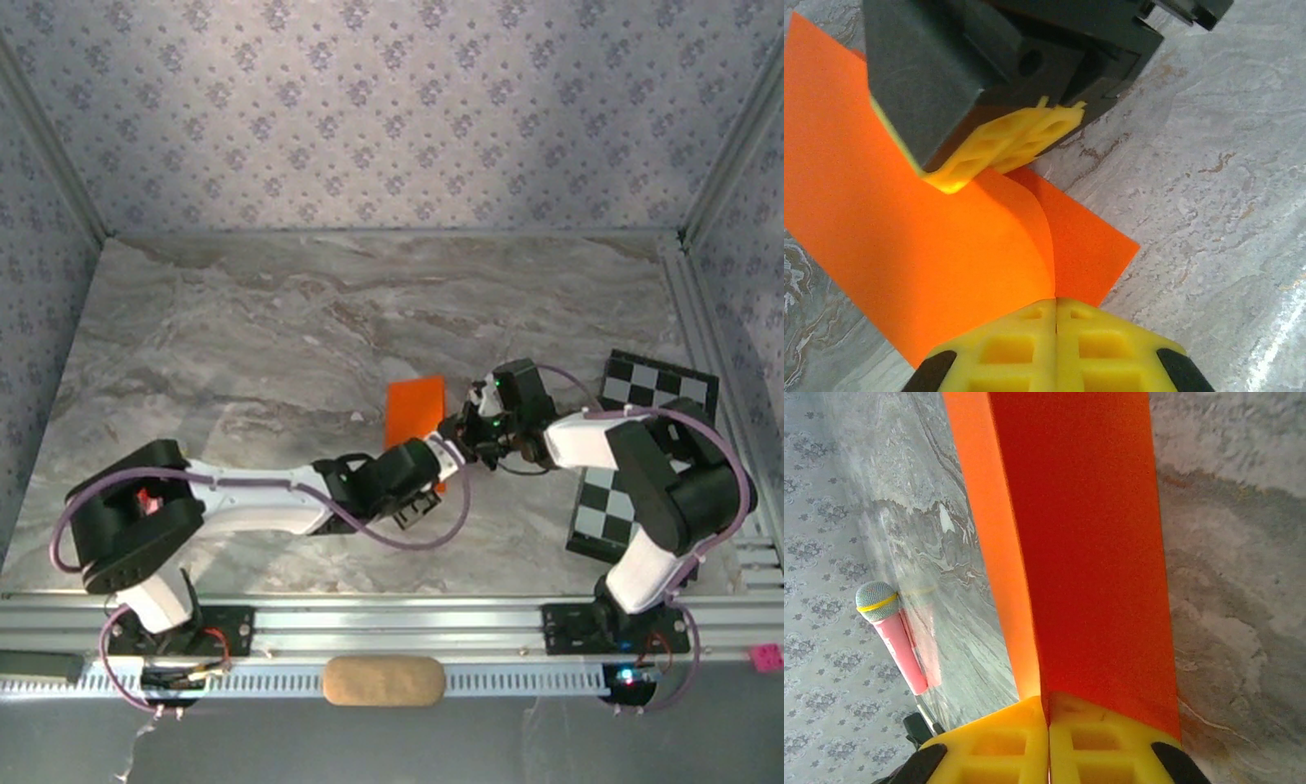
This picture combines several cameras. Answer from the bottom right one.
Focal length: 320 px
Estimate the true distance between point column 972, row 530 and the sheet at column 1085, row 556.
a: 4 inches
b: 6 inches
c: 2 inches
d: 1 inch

a

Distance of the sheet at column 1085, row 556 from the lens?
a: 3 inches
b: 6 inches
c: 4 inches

a

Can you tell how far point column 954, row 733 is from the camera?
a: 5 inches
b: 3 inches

b

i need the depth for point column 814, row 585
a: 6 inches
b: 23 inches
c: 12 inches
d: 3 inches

b

